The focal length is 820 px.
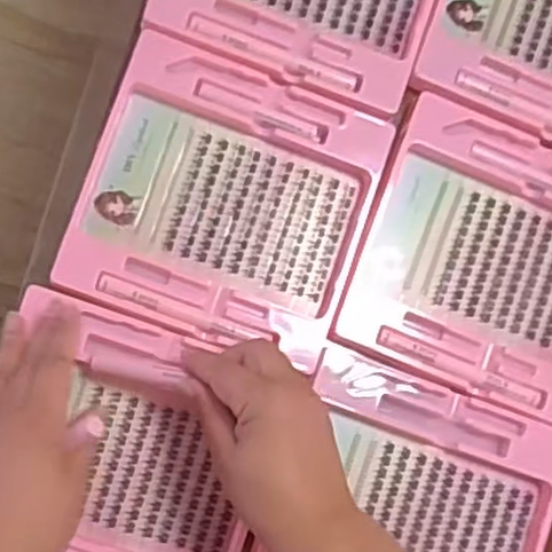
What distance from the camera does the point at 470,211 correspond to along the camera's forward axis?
2.051 ft

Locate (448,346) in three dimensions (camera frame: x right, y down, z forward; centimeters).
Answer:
(12.1, 5.1, 59.3)

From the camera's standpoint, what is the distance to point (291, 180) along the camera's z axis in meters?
0.599

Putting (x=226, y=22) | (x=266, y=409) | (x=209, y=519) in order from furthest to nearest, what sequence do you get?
(x=226, y=22) > (x=209, y=519) > (x=266, y=409)

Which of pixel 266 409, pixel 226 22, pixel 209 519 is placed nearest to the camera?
pixel 266 409

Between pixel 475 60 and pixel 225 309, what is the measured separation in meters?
0.261

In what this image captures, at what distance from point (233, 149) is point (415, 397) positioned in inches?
8.56

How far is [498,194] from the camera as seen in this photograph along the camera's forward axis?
2.077 ft

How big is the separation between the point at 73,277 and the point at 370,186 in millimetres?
220

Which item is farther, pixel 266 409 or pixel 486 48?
pixel 486 48

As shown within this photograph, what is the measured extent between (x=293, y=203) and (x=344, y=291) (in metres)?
0.072

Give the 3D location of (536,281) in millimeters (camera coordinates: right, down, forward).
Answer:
(189, 6, 626)

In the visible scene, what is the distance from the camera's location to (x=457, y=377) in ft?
1.932

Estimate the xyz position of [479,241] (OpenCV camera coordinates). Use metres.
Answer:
(0.147, -0.023, 0.624)

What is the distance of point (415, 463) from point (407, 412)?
0.038 meters

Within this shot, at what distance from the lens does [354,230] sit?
60.0 centimetres

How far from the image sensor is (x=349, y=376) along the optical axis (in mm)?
572

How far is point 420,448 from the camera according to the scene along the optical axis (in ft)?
1.912

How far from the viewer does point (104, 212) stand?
571 mm

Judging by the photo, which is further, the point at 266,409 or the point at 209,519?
the point at 209,519

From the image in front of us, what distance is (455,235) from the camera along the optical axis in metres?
0.621

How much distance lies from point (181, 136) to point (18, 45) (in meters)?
0.936
